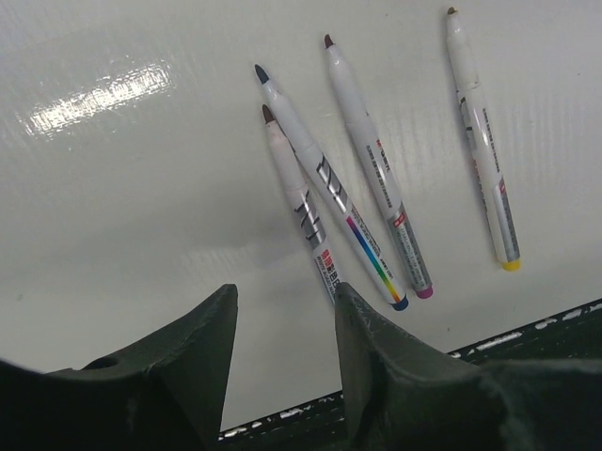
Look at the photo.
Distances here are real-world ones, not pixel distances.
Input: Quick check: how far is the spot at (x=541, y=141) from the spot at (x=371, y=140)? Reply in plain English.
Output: 0.087 meters or so.
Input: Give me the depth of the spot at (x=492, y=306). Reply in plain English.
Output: About 0.212 meters.
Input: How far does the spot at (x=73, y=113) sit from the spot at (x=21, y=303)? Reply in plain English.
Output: That's roughly 0.094 meters.
